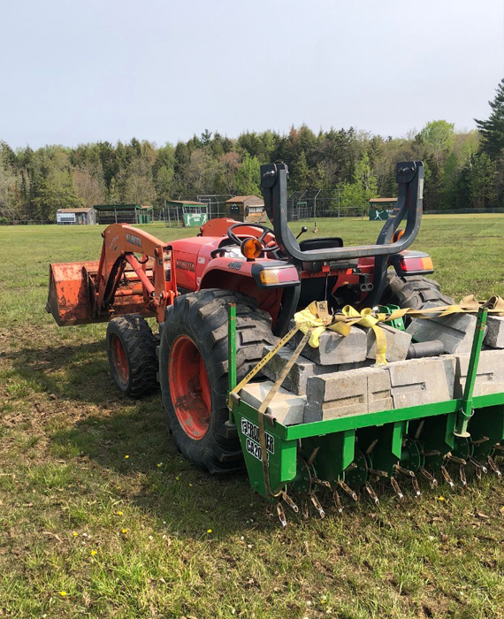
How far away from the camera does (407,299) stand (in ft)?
15.6

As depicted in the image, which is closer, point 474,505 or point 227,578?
point 227,578

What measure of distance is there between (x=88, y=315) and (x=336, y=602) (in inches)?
205

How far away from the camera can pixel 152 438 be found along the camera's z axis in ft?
15.6

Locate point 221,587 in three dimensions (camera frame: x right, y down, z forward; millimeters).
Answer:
(-157, 1429, 2883)

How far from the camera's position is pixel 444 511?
3480 millimetres

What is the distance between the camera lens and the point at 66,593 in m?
2.85

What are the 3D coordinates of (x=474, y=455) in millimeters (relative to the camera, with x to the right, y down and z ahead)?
(1483, 976, 3740)

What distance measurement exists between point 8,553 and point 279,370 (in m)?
1.88

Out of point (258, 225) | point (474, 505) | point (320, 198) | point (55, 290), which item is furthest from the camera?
point (320, 198)

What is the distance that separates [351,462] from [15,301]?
31.8 ft

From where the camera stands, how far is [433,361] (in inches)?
125

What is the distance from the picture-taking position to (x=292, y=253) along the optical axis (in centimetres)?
372

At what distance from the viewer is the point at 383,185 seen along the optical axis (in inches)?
3120

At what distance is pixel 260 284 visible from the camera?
359cm

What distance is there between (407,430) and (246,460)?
3.26 ft

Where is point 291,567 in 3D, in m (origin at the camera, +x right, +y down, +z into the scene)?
(0.21, 1.39, 3.02)

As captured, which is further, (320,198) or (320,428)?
(320,198)

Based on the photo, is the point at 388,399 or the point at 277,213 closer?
the point at 388,399

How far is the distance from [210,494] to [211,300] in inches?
51.7

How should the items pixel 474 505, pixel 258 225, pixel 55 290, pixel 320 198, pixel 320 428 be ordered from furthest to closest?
pixel 320 198, pixel 55 290, pixel 258 225, pixel 474 505, pixel 320 428

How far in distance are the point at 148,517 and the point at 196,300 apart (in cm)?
145

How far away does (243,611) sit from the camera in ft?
8.87
